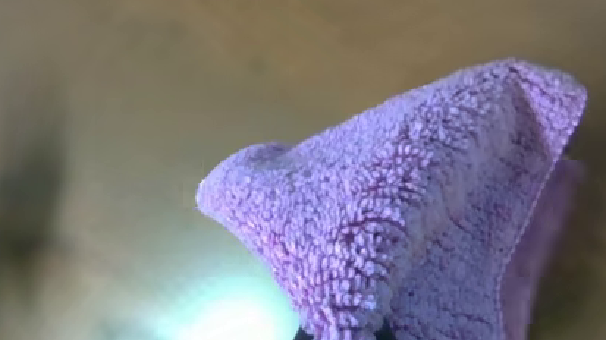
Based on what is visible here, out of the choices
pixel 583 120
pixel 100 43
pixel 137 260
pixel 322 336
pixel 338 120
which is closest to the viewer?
pixel 322 336

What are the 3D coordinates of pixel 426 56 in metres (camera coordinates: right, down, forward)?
(0.082, -0.076, 0.310)

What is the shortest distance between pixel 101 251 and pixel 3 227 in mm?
98

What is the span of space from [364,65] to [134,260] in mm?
216

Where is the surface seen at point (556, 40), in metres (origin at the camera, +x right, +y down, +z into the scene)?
(0.159, -0.081, 0.284)

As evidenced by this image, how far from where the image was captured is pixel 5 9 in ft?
1.456

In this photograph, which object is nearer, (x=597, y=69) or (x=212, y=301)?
(x=597, y=69)

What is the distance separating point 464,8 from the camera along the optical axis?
0.307 meters

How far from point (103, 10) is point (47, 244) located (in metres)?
0.194

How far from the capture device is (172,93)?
1.214 feet

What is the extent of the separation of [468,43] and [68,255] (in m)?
0.330

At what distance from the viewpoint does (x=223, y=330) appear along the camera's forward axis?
1.059ft

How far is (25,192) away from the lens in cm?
39.9

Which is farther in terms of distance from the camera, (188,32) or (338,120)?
(188,32)

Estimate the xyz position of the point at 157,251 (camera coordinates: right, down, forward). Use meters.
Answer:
(-0.103, 0.058, 0.350)

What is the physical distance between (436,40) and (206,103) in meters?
0.171

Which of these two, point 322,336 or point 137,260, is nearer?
point 322,336

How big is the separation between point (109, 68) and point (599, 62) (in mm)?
356

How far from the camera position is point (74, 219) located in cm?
37.9

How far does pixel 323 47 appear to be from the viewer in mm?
336

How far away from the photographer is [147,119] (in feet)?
1.224

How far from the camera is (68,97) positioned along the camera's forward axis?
403 mm

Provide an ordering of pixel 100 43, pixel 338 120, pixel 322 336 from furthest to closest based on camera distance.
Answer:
1. pixel 100 43
2. pixel 338 120
3. pixel 322 336
